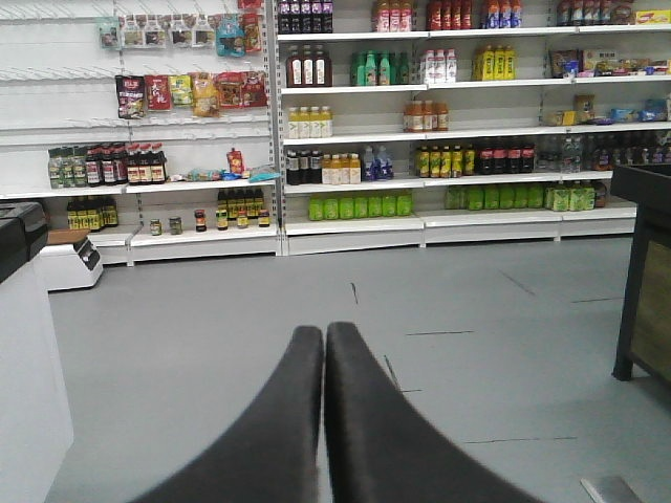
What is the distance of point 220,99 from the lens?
3.23 metres

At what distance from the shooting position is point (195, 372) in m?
1.90

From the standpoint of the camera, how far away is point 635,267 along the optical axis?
169.7 centimetres

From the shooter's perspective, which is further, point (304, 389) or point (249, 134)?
point (249, 134)

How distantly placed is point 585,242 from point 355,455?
3.59 metres

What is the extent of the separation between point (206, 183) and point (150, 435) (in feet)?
5.72

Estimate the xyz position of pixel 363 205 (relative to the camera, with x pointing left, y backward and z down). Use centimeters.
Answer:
(-25.3, -334.6, -15.1)

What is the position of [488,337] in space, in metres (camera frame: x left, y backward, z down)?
(-0.659, -2.099, 0.437)

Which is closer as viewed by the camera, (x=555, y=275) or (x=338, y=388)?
(x=338, y=388)

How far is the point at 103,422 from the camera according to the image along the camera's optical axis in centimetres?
162.7

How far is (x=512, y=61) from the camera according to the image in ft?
10.31

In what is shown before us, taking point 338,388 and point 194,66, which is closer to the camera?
point 338,388

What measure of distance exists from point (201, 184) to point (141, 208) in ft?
1.90

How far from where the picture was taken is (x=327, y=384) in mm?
108

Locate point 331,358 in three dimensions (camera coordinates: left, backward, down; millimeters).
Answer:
(-2, -109, 27)

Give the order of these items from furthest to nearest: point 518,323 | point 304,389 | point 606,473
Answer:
point 518,323, point 606,473, point 304,389

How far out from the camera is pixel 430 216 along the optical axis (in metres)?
3.41

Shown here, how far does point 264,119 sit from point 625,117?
2.36 metres

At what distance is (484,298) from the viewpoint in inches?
97.78

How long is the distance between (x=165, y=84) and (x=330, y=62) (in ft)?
3.32

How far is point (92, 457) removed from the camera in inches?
58.05

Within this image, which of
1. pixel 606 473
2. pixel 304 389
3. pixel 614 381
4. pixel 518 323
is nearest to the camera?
pixel 304 389

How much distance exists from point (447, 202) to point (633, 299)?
1882mm
